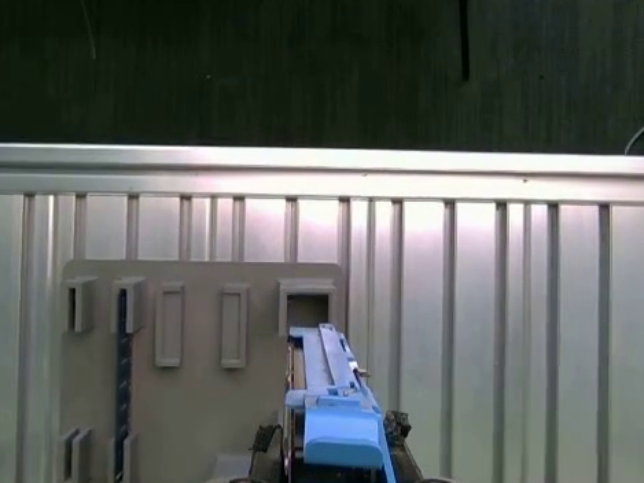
Tell me which of point (159, 67) and point (485, 253) sits nearer to the lens.
=> In the comparison between point (159, 67) and point (485, 253), the closer to the camera is point (485, 253).
Looking at this photo, what's the depth of point (56, 276)? Roughly is fine.
=> Looking through the camera, point (56, 276) is about 39 centimetres away.
Looking at this photo, what's the depth of point (543, 319)? Roughly is fine.
=> Along the camera's viewing axis, point (543, 319) is 42 centimetres out.
point (551, 347) vs point (580, 19), which is further away
=> When point (551, 347) and point (580, 19) are compared by camera distance, the farther is point (580, 19).
Give me the depth of point (345, 272). Roughly is fine.
=> Looking through the camera, point (345, 272) is about 41 centimetres away.
Estimate the true distance between point (485, 253) and point (551, 347). Roughly is fine.
=> The 3D distance between point (485, 253) and point (551, 347) comes to 9 centimetres.
How far apart, point to point, are point (345, 272) and point (159, 67)? Roughly is fine.
=> In the real scene, point (345, 272) and point (159, 67) are separated by 94 centimetres, point to point.
